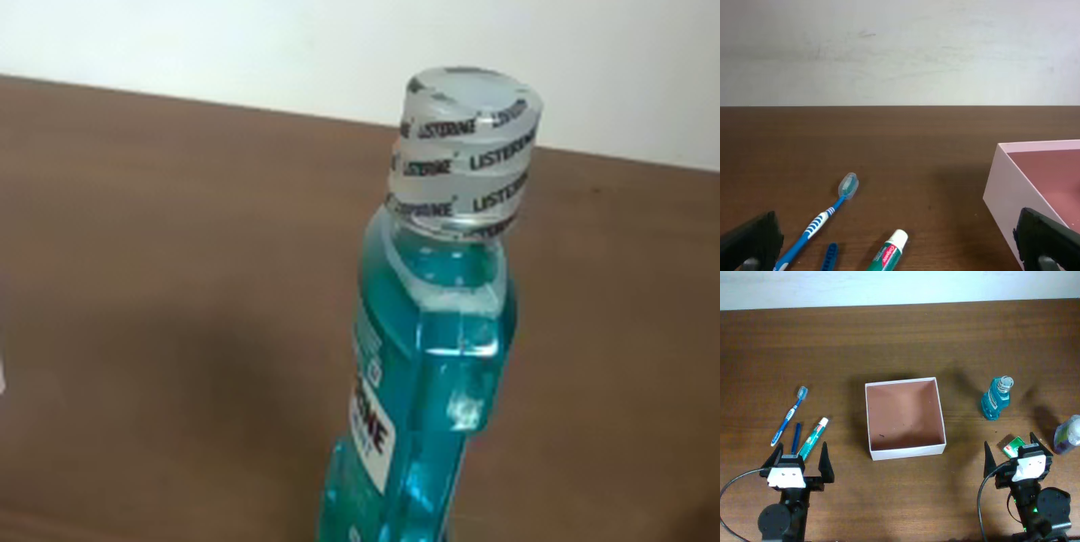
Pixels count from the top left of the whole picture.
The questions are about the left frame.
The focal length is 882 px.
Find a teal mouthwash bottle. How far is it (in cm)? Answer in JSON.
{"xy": [417, 388], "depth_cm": 21.1}
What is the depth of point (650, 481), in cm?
35.4
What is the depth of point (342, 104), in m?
0.62
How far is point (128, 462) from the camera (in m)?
0.34
